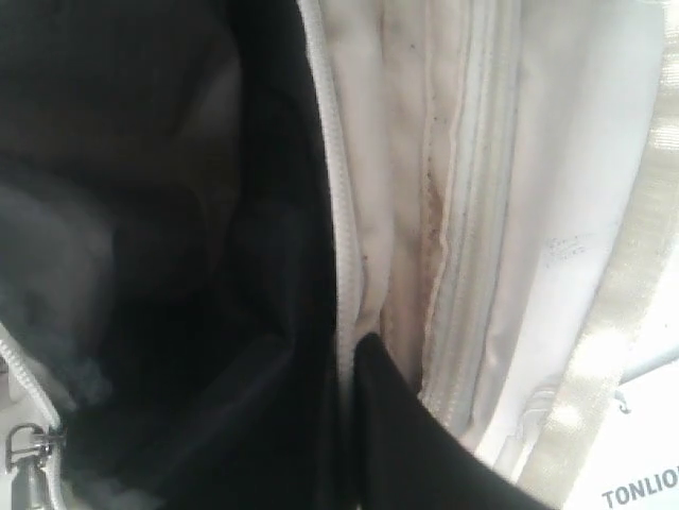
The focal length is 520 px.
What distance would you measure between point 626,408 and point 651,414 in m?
0.010

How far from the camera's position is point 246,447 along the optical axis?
0.240 ft

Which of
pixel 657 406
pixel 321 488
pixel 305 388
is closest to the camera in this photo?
pixel 321 488

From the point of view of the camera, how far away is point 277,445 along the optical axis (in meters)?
0.074

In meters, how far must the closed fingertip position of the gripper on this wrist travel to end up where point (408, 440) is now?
0.046

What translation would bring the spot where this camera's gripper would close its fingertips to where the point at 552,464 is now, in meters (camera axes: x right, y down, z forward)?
(0.079, 0.056, 0.079)

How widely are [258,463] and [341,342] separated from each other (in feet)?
0.126

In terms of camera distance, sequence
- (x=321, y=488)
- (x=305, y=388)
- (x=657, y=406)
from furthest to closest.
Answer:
(x=657, y=406) → (x=305, y=388) → (x=321, y=488)

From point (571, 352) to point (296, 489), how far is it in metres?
0.163

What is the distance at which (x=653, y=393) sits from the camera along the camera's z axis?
0.188 metres

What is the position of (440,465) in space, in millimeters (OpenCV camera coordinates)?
(13, 30, 68)

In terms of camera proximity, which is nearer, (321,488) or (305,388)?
(321,488)

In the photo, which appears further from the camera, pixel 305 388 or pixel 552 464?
pixel 552 464

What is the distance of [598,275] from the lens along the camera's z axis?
0.191 metres

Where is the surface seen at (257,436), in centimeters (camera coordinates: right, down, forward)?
(-1.2, 3.0, 7.7)

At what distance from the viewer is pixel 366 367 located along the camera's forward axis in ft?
0.320

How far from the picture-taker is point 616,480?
0.630 ft

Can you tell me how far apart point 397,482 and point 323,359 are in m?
0.038

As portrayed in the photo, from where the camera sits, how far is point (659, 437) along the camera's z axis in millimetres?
185

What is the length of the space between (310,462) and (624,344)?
0.160 metres

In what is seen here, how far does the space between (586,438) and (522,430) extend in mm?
22

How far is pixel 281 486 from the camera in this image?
6.3 cm

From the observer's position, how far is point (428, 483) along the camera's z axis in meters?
0.064

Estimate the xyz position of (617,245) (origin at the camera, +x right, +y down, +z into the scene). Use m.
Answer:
(0.100, 0.005, 0.188)

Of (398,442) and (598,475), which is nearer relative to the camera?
(398,442)

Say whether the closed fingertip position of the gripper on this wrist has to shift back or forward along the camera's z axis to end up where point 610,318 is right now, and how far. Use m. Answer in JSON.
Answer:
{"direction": "forward", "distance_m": 0.071}
